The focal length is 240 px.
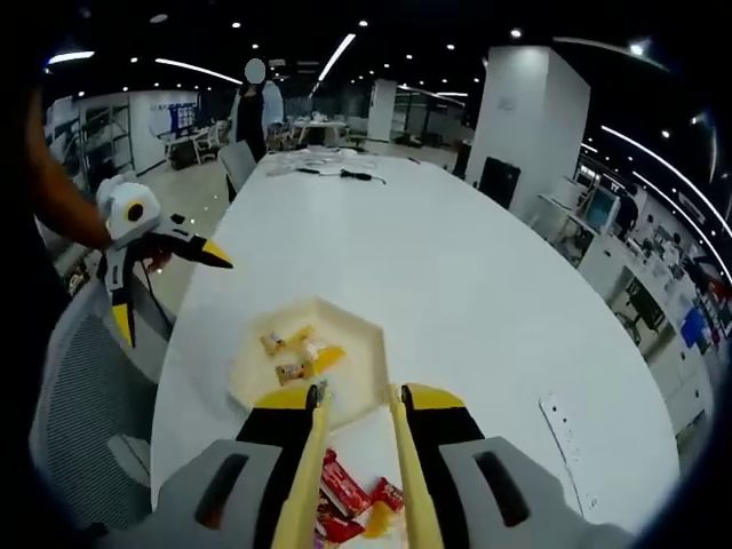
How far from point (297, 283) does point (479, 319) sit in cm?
35.2

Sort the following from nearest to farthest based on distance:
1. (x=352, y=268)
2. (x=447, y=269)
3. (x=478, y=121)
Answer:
1. (x=352, y=268)
2. (x=447, y=269)
3. (x=478, y=121)

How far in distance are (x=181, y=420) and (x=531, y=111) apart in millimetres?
3171

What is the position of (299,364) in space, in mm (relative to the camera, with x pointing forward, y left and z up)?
(302, 83, -112)

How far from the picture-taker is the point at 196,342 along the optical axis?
30.6 centimetres

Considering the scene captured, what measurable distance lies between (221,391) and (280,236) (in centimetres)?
39.9

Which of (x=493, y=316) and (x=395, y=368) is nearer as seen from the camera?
(x=395, y=368)

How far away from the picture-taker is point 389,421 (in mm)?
264

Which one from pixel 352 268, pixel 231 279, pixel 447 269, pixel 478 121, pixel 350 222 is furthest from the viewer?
pixel 478 121

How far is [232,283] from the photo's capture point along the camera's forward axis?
16.51 inches

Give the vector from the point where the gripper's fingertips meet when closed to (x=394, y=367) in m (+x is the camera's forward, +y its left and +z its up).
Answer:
(0.199, -0.035, -0.069)

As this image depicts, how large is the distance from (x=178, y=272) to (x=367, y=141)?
17.177ft

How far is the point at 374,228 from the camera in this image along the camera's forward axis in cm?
64.3

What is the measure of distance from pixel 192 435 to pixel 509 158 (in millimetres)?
3120

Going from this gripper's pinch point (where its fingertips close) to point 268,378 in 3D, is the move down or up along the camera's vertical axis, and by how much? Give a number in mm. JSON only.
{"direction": "down", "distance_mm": 74}

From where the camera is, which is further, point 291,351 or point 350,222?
point 350,222

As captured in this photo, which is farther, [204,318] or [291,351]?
[204,318]

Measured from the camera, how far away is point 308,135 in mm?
4501

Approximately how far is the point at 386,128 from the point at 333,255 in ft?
20.289

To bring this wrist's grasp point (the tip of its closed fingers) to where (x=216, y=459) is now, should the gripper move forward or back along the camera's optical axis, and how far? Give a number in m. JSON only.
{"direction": "back", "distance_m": 0.083}

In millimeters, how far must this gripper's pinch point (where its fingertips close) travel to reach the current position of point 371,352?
209

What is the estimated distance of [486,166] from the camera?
2166mm

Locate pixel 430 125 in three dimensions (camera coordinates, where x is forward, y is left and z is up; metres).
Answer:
(4.960, -1.729, 3.881)

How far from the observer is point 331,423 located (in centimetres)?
24.3

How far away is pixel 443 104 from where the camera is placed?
14.801 ft

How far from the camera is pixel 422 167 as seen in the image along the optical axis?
141.6cm

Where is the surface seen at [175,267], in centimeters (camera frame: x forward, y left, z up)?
(172.6, 168.9, 12.3)
